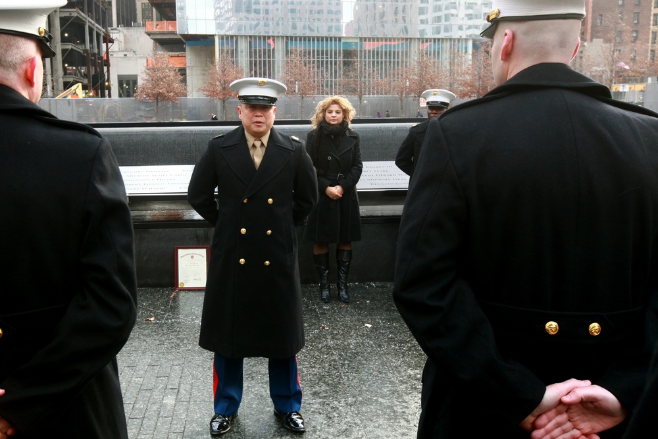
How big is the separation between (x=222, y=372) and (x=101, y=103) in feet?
154

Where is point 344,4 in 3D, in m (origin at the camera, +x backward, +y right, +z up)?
(-71.50, 1.65, 22.89)

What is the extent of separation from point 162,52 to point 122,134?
177 feet

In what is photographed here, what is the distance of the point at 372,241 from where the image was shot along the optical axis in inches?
291

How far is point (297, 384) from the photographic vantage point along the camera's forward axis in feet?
13.4

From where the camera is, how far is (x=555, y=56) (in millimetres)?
1892

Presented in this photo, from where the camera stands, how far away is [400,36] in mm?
71938

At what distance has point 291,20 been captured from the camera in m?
70.3

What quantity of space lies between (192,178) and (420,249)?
2.79 metres

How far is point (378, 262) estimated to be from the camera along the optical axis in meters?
7.48

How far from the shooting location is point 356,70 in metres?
65.7

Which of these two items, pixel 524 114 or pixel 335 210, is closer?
pixel 524 114

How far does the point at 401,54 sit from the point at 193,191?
70.1 meters

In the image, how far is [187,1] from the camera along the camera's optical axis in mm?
70312

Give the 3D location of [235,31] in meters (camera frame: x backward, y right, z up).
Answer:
(-68.88, -9.57, 19.28)

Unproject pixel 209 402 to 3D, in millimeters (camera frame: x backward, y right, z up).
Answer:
(-4375, -780, -1194)

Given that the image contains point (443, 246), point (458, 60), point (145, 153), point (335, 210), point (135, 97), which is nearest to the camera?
point (443, 246)

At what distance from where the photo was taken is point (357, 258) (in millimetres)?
7426

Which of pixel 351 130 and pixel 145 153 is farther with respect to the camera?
pixel 145 153

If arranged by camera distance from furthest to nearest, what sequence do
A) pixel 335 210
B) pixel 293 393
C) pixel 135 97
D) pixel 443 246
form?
pixel 135 97 → pixel 335 210 → pixel 293 393 → pixel 443 246

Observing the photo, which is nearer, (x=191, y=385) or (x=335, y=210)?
(x=191, y=385)

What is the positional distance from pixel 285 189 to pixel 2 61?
7.77ft

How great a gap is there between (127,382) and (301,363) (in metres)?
1.27
